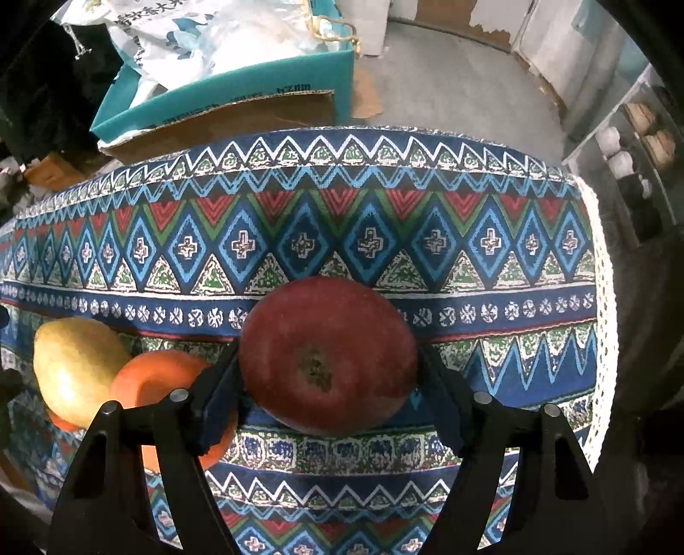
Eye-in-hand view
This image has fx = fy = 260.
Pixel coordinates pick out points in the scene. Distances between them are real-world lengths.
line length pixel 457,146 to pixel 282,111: 22.6 cm
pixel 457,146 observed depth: 13.5 cm
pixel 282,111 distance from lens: 27.1 cm
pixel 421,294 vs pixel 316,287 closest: pixel 316,287
